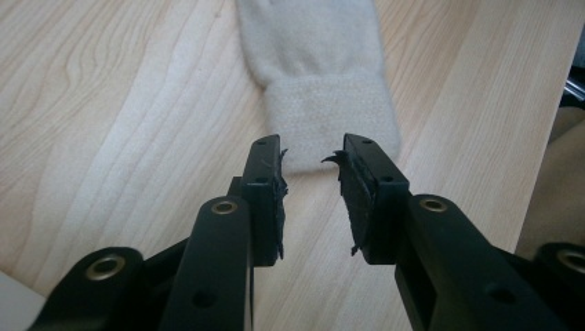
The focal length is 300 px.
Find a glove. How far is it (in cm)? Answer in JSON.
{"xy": [311, 44], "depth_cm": 16.6}
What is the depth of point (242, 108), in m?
0.176
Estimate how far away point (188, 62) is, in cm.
17.9
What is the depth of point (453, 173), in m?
0.185
